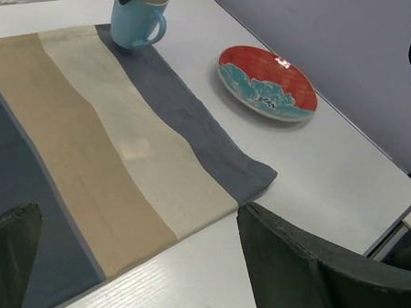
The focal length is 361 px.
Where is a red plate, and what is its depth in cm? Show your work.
Location: (267, 81)
Opposite edges: (219, 56), (313, 111)
Apparent span = √((313 − 219)² + (111 − 56)²) = 109 px
Physical span ≈ 21.3 cm
Depth = focal length × physical span ÷ apparent span = 361 × 21.3 ÷ 109 = 70.5 cm
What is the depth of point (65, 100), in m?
0.536
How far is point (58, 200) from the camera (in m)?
0.437
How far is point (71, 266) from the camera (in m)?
0.395
